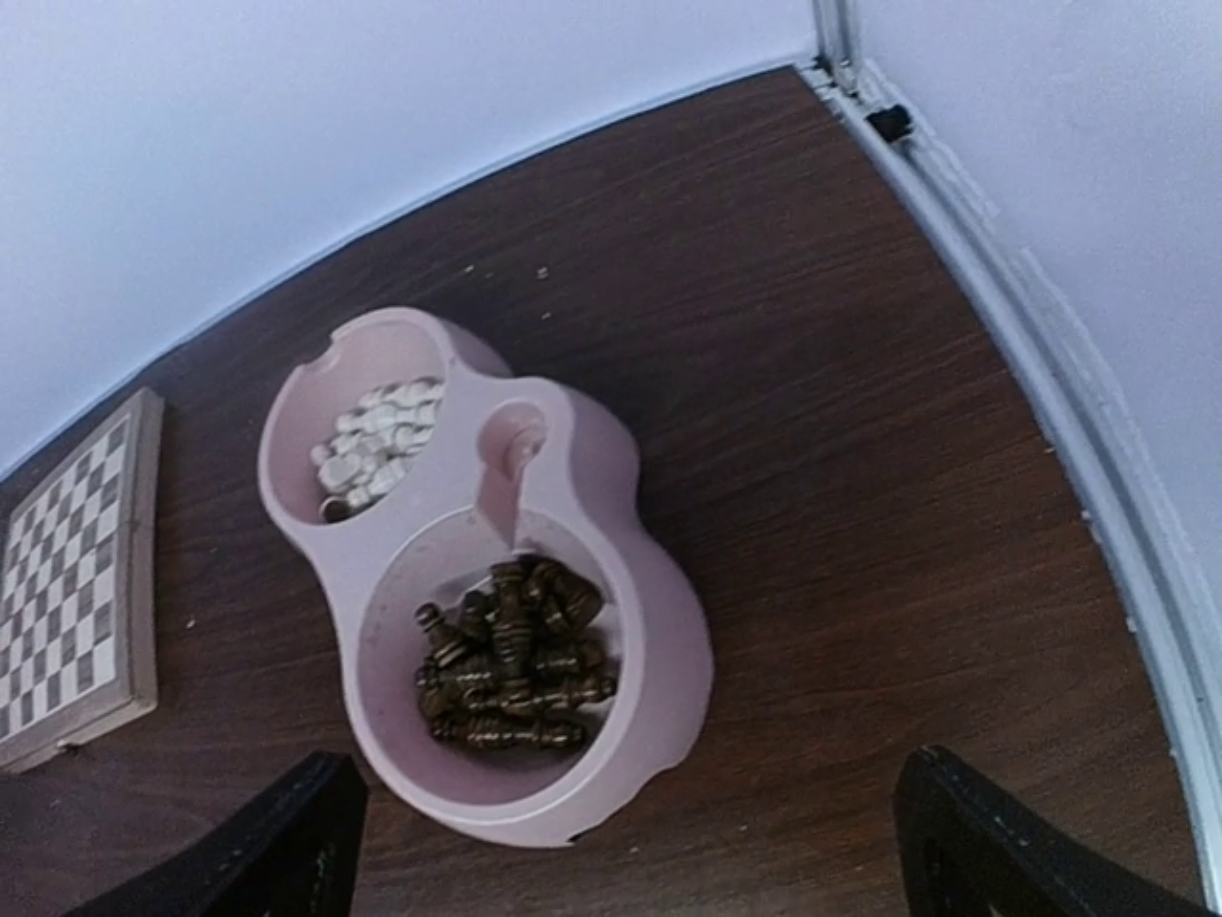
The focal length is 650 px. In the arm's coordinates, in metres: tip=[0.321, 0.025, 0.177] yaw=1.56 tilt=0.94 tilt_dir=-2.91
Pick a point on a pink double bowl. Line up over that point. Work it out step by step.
Pink double bowl: pixel (631, 575)
Where the gripper would land: (763, 778)
Offset right in the picture ≈ -0.037 m
Offset up in the picture ≈ 0.076 m
Picture right, in the arm's axes = (cos(yaw), sin(yaw)) = (cos(1.56), sin(1.56)) = (0.011, 1.000)
Picture up, in the arm's axes = (-sin(yaw), cos(yaw)) = (-1.000, 0.011)
Move = offset right · picture right + offset up · picture up = -0.037 · (0.011, 1.000) + 0.076 · (-1.000, 0.011) = (-0.076, -0.036) m
Goal = tip + move = (0.321, 0.025) + (-0.076, -0.036) = (0.245, -0.011) m
Length of the move = √((-0.076)² + (-0.036)²) = 0.084 m
Lined up before the move (within 0.02 m)? 0.084 ≥ 0.02, so no
